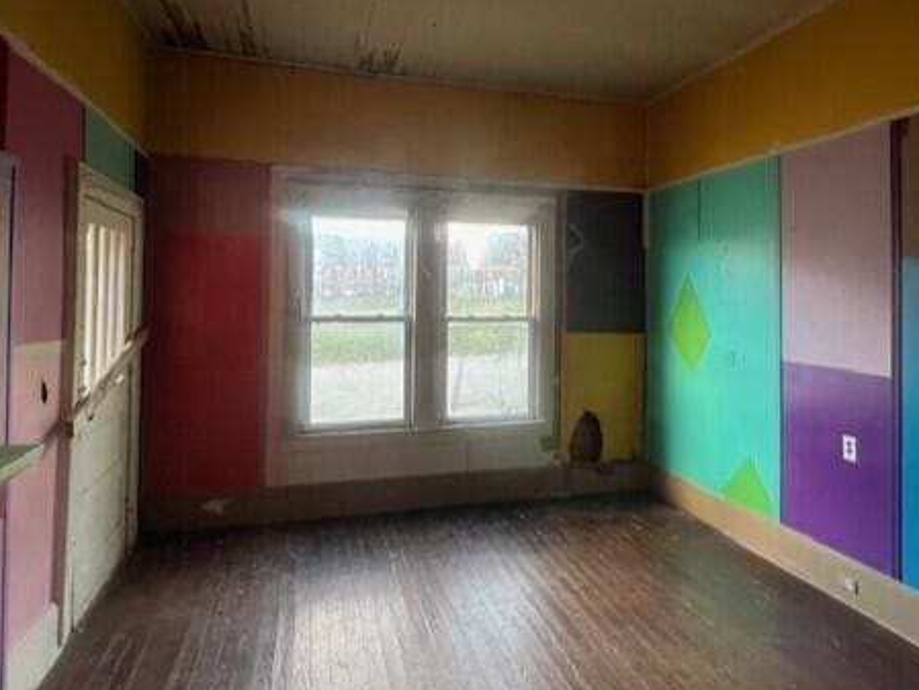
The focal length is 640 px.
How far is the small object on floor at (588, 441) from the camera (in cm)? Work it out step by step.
Edge pixels: (585, 410), (585, 465)
Real span ≈ 39.2 cm
Span in the image = 465 − 410 = 55 px
Distance from the camera = focal length × real span ÷ span in the image = 640 × 39.2 ÷ 55 = 456.1 cm
